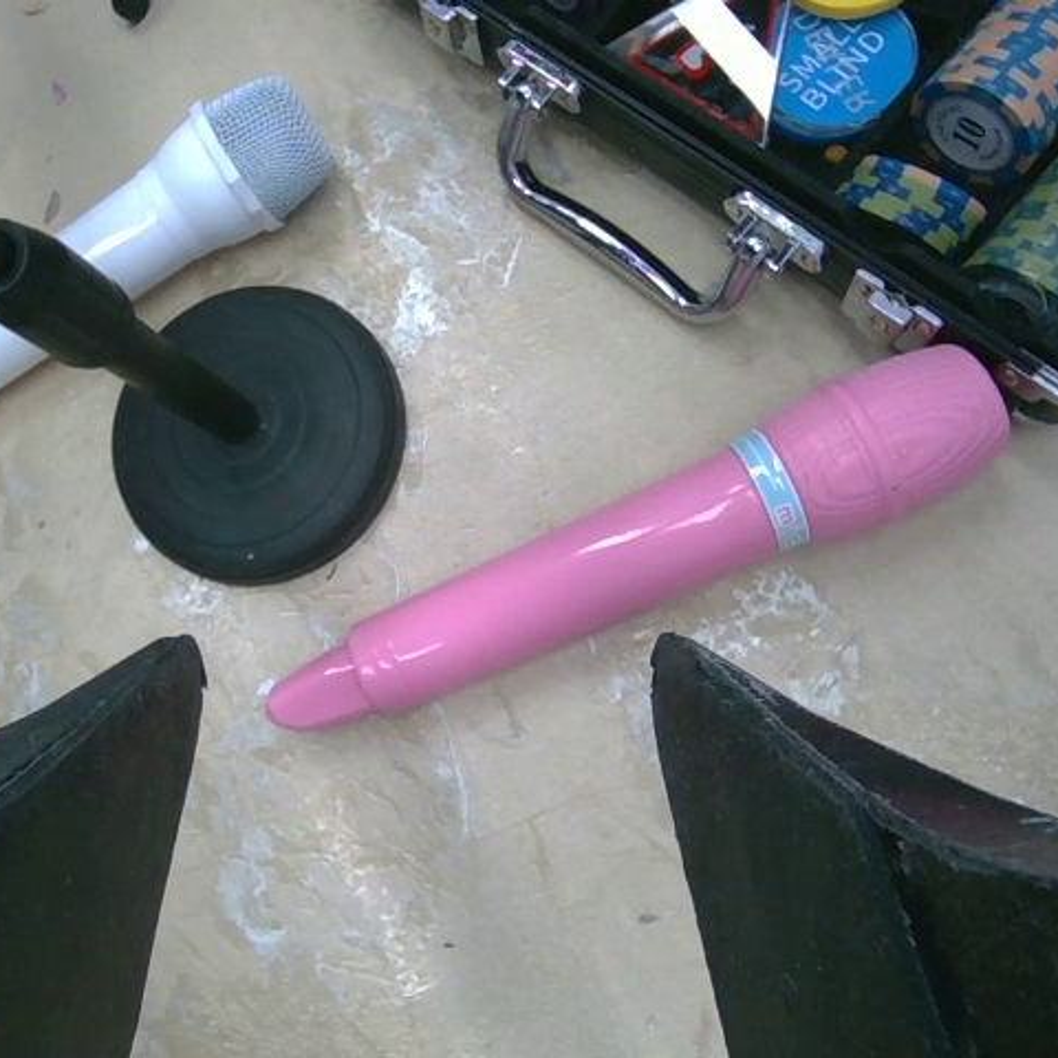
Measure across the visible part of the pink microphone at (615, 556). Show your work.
Real size ≈ 23.3 cm
Edge pixels: (269, 705), (1000, 391)
Apparent size = √((1000 − 269)² + (705 − 391)²) = 796 px
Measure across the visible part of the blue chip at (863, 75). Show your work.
Real size ≈ 4.1 cm
Edge pixels: (779, 74), (912, 77)
Apparent size = √((912 − 779)² + (77 − 74)²) = 133 px
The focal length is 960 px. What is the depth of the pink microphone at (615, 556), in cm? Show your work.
Distance from the camera = focal length × real size / apparent size = 960 × 23.3 / 796 = 28.1 cm
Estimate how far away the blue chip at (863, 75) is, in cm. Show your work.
Distance from the camera = focal length × real size / apparent size = 960 × 4.1 / 133 = 29.6 cm
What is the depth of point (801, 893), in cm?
9.3
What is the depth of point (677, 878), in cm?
29.3
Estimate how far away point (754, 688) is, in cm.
12.0
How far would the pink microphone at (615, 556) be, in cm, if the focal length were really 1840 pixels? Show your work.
Distance from the camera = focal length × real size / apparent size = 1840 × 23.3 / 796 = 53.9 cm
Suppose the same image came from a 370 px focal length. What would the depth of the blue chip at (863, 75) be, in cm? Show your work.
Distance from the camera = focal length × real size / apparent size = 370 × 4.1 / 133 = 11.4 cm
